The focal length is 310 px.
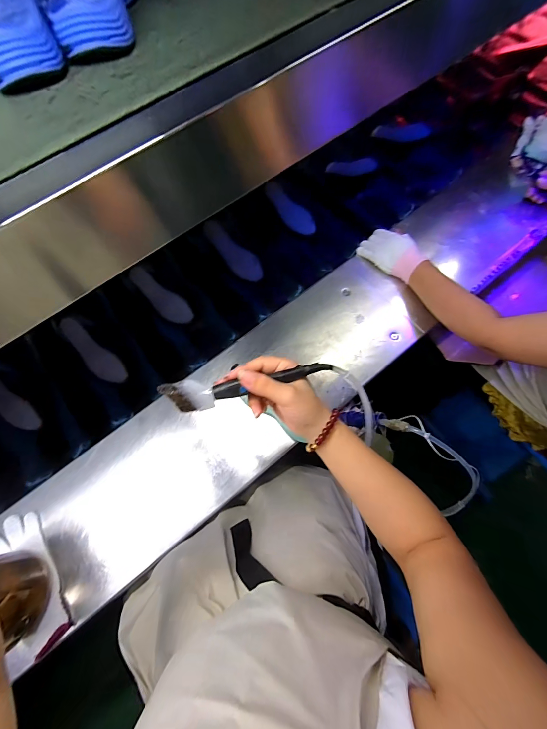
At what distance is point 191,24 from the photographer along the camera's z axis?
0.330m

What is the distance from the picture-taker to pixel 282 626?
9.95 inches

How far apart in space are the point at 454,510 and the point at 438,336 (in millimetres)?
401

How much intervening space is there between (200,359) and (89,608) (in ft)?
1.501

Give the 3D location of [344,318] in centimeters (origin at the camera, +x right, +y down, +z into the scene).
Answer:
(15.0, -9.6, 65.1)

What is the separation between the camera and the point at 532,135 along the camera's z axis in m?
0.772

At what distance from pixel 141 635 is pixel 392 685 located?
425mm

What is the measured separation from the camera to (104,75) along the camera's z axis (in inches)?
11.98

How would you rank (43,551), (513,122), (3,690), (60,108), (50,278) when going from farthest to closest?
(513,122)
(50,278)
(43,551)
(60,108)
(3,690)

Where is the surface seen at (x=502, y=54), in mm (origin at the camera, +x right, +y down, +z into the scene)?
(737, -994, 993)

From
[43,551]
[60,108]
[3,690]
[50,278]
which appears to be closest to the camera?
[3,690]

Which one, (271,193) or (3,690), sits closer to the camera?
(3,690)

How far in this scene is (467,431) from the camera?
3.305 feet

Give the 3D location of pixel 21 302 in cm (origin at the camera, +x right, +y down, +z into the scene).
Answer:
(-44.9, -11.0, 55.0)

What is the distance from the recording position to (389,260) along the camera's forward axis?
65.8 cm

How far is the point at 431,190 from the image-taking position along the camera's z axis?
79.8 cm

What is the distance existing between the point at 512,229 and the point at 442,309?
1.175ft

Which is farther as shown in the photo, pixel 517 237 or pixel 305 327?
pixel 517 237

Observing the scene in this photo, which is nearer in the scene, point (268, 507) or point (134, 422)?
point (268, 507)

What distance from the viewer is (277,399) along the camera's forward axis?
0.311 m

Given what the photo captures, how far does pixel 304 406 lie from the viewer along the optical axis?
317 mm

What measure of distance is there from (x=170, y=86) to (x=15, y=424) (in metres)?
0.636

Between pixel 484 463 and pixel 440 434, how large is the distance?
150mm
